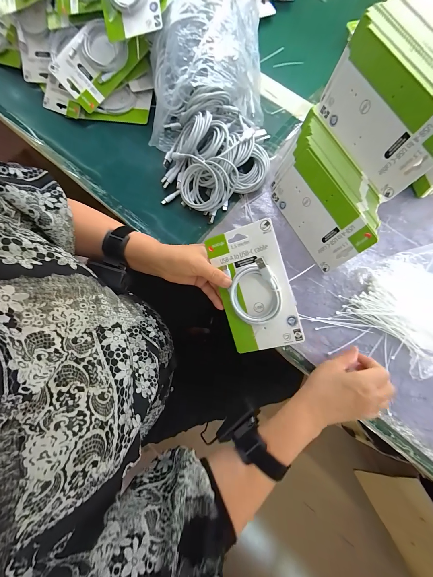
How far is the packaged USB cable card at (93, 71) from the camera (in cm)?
44.9
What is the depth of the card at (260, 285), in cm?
33.3
